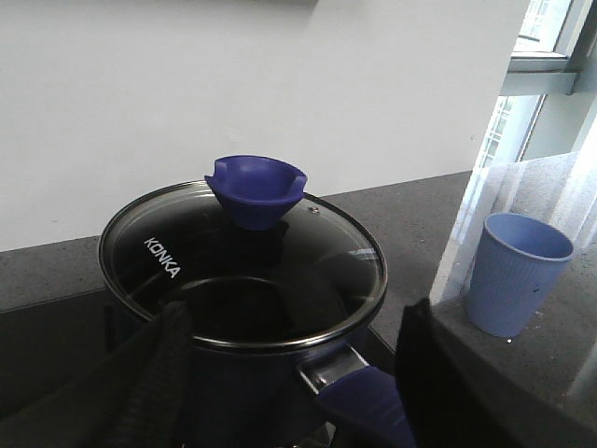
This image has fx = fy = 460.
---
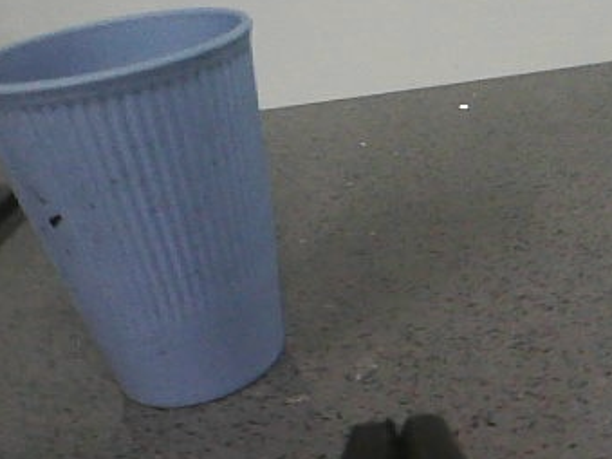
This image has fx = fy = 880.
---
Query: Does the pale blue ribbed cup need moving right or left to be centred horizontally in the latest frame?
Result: right
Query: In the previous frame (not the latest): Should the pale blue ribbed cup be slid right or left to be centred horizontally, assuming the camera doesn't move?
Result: left
